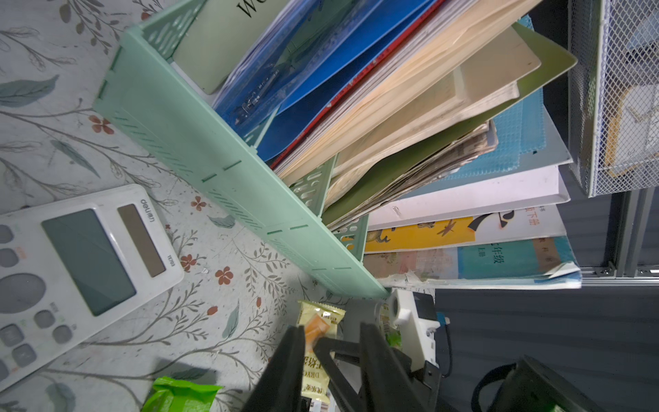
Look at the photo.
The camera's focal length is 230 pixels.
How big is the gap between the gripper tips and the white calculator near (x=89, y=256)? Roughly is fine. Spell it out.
Sixteen centimetres.
